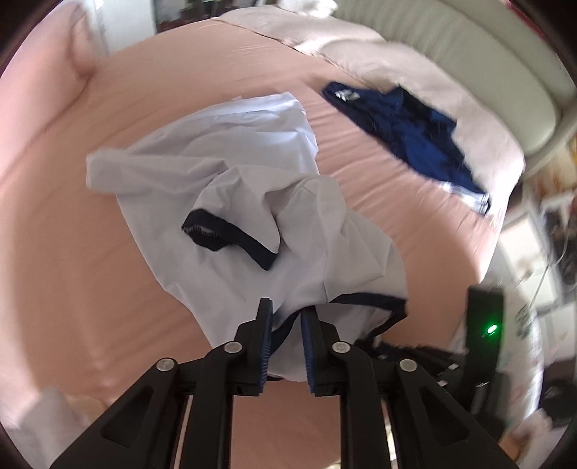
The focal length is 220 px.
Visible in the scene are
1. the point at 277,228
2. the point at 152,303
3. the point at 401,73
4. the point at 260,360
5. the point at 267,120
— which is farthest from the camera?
the point at 401,73

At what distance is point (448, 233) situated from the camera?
283 millimetres

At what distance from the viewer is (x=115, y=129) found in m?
0.28

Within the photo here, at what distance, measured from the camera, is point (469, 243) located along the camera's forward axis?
0.28m

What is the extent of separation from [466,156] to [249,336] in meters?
0.50

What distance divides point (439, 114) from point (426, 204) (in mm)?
241

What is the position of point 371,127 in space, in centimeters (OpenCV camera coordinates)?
(14.8, -20.6, 33.2)

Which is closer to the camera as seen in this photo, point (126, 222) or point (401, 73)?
point (126, 222)

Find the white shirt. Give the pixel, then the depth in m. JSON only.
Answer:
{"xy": [230, 158], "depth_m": 0.260}

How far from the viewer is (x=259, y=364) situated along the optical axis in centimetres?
7.0

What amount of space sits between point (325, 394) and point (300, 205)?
0.357 ft

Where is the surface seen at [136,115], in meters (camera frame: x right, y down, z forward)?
(-0.284, -0.245, 0.294)

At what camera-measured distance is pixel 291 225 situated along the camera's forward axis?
142mm

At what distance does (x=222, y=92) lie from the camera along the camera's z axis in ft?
1.09

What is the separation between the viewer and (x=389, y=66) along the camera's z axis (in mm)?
417

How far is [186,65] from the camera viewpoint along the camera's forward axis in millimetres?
370

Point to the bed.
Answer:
[72, 274]

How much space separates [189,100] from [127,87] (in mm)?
241

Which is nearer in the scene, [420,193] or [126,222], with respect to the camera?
[126,222]
